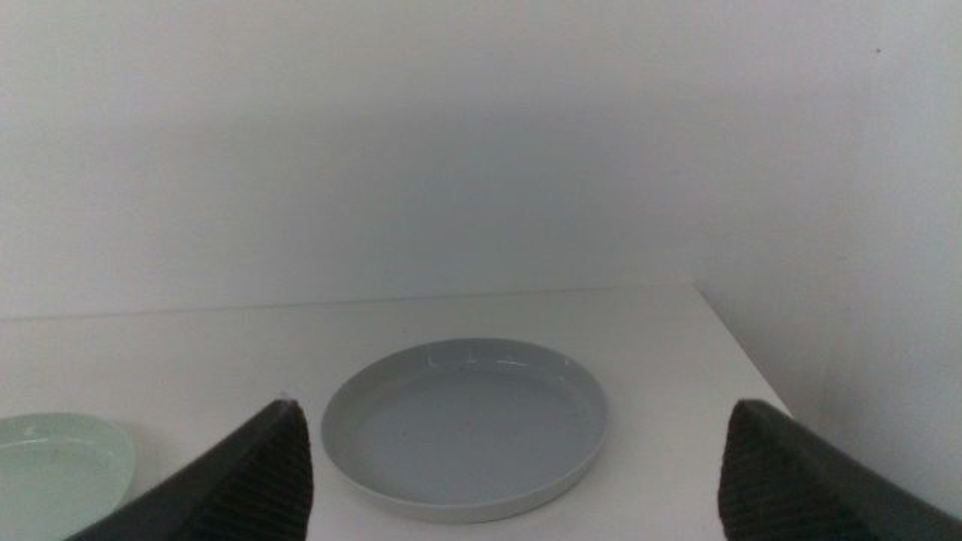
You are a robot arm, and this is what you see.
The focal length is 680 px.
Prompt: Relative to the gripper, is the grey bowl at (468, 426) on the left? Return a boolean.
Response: true

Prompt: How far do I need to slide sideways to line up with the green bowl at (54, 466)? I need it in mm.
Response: 282 left

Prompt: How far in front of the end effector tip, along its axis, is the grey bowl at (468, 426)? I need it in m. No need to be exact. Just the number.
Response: 0.29

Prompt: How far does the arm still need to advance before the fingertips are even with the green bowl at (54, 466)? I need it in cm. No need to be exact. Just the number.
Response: 27

